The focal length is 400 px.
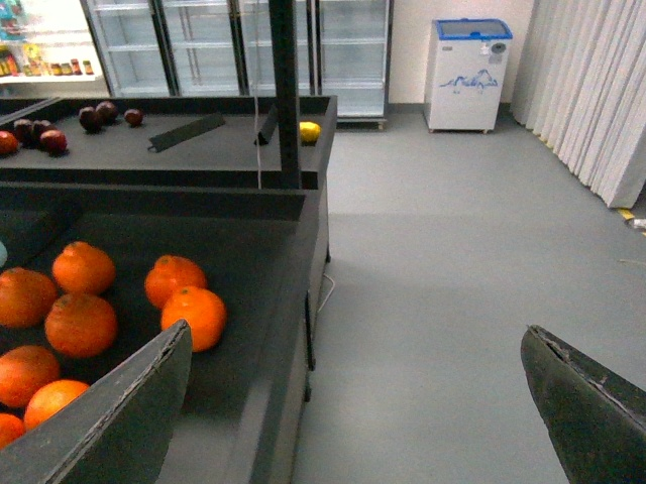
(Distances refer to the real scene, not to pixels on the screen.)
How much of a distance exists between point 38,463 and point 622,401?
0.315ft

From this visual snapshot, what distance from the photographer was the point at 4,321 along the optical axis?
0.617 meters

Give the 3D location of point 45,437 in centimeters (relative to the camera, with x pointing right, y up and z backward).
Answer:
(-4.4, -3.0, -6.3)

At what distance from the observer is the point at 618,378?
0.254ft

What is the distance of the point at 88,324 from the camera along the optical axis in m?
0.575

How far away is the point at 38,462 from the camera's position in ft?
0.193

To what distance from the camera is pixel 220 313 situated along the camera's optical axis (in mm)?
598

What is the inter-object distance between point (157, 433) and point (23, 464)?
27mm

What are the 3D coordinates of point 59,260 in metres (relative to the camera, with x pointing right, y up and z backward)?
(-0.447, -0.023, -0.674)

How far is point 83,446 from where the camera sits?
0.062 metres

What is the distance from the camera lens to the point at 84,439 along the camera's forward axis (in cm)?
6.3

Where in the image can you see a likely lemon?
(308, 132)

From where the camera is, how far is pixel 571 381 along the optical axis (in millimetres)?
81

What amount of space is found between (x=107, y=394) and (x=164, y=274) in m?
0.602
